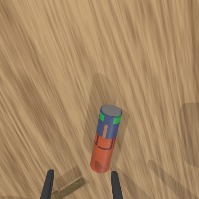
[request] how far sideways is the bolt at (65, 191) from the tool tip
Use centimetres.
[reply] Left: 1.5 centimetres
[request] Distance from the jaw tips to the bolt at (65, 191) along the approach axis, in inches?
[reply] 1.7 inches
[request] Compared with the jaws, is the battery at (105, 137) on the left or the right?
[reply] Right
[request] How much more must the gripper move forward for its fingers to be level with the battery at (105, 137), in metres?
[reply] 0.034 metres
